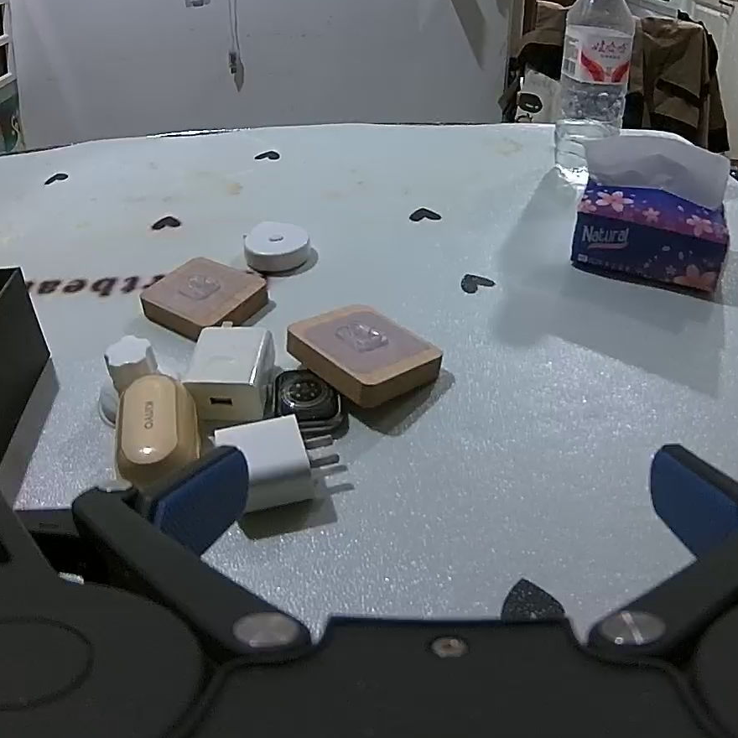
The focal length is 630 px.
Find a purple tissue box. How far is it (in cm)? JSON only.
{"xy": [648, 234], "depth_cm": 43.2}
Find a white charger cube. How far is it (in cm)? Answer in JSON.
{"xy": [229, 378], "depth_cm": 30.7}
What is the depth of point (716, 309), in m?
0.427
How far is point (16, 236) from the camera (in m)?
0.475
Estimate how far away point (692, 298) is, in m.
0.437
